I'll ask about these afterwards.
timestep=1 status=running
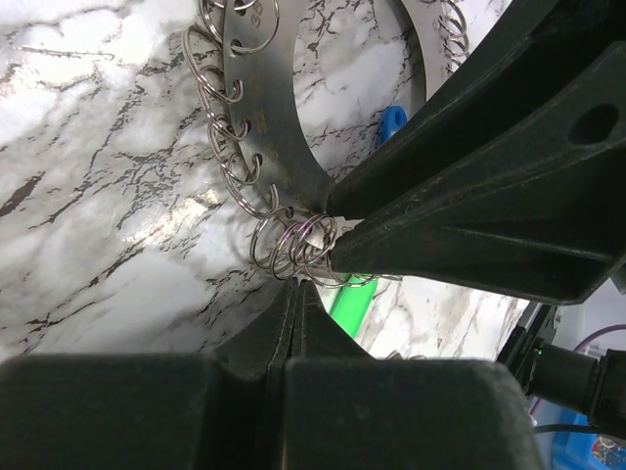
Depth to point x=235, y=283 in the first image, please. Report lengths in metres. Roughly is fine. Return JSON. {"answer_m": 0.13}
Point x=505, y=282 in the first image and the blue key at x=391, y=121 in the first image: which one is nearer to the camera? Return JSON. {"answer": "point x=505, y=282 in the first image"}
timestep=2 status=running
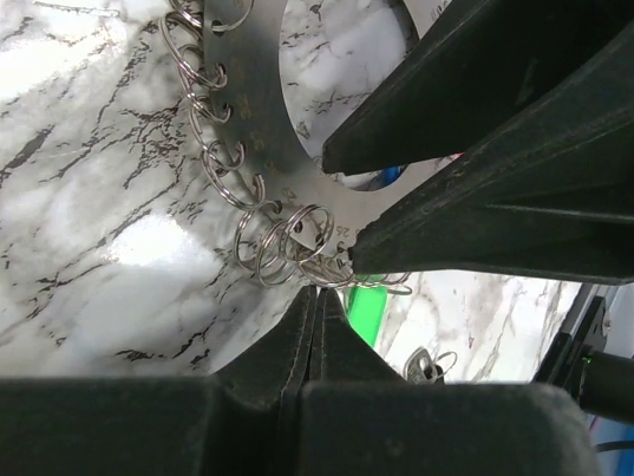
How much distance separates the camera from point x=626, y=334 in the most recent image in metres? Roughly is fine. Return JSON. {"answer_m": 0.63}
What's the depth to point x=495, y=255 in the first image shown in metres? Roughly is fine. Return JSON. {"answer_m": 0.12}
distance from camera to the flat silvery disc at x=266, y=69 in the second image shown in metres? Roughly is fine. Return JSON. {"answer_m": 0.15}
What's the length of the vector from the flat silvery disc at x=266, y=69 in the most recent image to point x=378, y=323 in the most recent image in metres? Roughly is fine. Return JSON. {"answer_m": 0.12}
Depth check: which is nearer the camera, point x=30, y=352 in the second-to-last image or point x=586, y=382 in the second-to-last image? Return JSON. {"answer": "point x=30, y=352 in the second-to-last image"}
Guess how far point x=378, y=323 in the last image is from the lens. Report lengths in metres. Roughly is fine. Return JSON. {"answer_m": 0.20}
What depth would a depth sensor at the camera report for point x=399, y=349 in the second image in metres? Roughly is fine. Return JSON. {"answer_m": 0.22}
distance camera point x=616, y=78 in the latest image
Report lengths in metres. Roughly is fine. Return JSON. {"answer_m": 0.09}
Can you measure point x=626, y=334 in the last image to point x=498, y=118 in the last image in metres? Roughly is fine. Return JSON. {"answer_m": 0.64}
